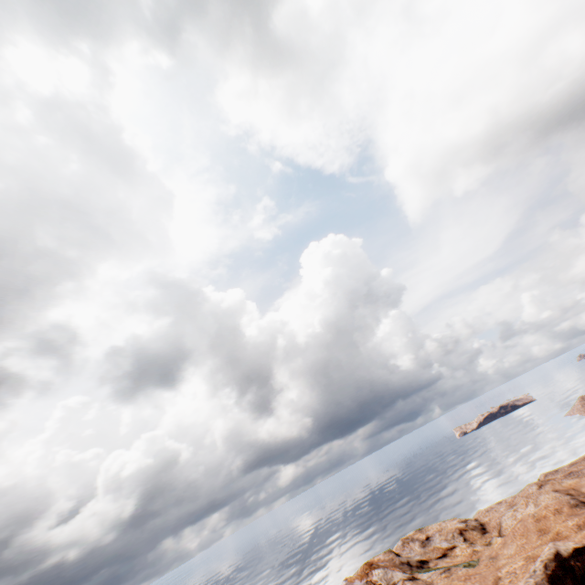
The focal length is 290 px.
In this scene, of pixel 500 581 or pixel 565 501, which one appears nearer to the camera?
pixel 500 581

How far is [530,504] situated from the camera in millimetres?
33562

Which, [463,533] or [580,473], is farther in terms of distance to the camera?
[580,473]

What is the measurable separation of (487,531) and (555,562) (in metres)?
27.4

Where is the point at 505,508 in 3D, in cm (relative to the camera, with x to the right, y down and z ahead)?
(2656, 2702, 3656)

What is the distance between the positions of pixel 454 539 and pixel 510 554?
8.76m

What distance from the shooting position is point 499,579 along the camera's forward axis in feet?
59.0

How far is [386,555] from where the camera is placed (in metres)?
28.1

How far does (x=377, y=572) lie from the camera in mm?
21672

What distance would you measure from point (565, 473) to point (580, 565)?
124 ft

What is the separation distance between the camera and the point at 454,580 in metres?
19.8

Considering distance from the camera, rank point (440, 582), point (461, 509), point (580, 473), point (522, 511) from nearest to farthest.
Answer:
point (440, 582), point (522, 511), point (580, 473), point (461, 509)

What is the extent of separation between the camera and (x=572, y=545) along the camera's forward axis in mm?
14586

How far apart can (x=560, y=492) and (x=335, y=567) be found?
72053mm

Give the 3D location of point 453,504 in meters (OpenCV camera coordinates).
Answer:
(43.95, 57.65, 79.69)

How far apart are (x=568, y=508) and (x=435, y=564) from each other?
13.5 meters

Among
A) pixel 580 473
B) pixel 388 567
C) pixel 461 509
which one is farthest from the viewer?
pixel 461 509

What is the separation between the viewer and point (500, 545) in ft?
93.5

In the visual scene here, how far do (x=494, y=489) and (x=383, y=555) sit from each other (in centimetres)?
6911

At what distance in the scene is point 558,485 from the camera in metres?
35.2

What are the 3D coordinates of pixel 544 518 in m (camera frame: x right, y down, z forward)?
(23.62, 21.22, 27.44)

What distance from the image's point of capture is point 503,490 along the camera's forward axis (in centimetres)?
7244

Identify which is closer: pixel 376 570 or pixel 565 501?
pixel 376 570
